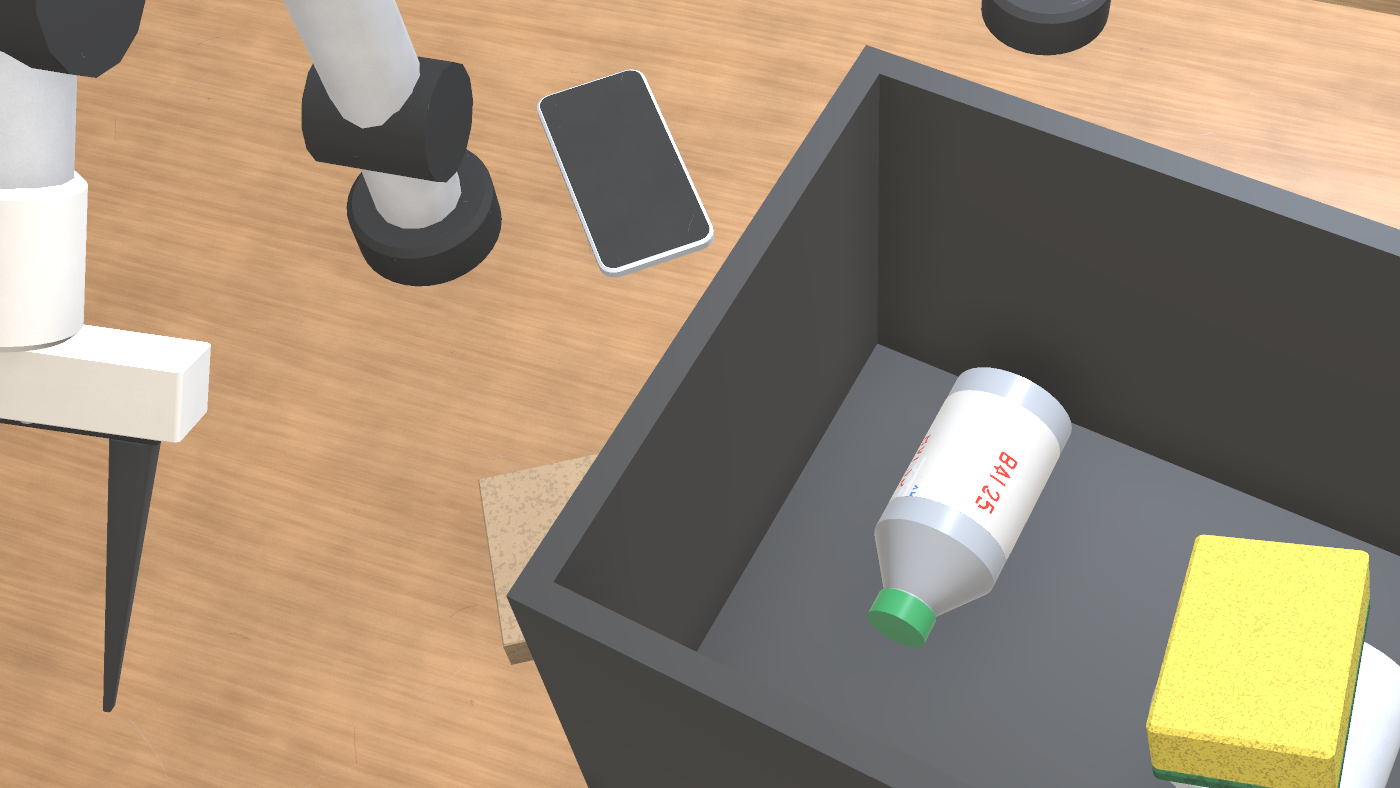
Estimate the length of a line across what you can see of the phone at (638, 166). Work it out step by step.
Actual span ≈ 6.9 cm
Opposite edges: (570, 194), (678, 151)
Span in pixels = √((678 - 570)² + (194 - 151)²) = 116 px
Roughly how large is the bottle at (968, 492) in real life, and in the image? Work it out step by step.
Actual span ≈ 14.4 cm
Opposite edges: (890, 638), (1028, 380)
Span in pixels = √((1028 - 890)² + (638 - 380)²) = 293 px
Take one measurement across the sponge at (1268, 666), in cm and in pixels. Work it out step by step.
Actual span ≈ 7.3 cm
Opposite edges: (1166, 649), (1357, 681)
Span in pixels = √((1357 - 1166)² + (681 - 649)²) = 194 px
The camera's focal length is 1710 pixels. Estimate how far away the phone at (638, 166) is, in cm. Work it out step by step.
Depth = focal length · actual span / span in pixels = 1710 · 6.9 / 116 = 101.7 cm
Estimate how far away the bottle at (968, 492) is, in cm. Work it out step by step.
Depth = focal length · actual span / span in pixels = 1710 · 14.4 / 293 = 84.0 cm
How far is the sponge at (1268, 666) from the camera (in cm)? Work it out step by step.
Depth = focal length · actual span / span in pixels = 1710 · 7.3 / 194 = 64.3 cm
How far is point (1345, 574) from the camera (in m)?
0.707
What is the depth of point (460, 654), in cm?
86.2
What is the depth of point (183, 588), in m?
0.895
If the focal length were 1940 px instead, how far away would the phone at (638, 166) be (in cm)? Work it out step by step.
Depth = focal length · actual span / span in pixels = 1940 · 6.9 / 116 = 115.4 cm
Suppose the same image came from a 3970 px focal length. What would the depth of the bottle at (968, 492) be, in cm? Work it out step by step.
Depth = focal length · actual span / span in pixels = 3970 · 14.4 / 293 = 195.1 cm
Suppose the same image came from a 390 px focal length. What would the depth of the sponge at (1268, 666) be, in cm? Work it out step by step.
Depth = focal length · actual span / span in pixels = 390 · 7.3 / 194 = 14.7 cm
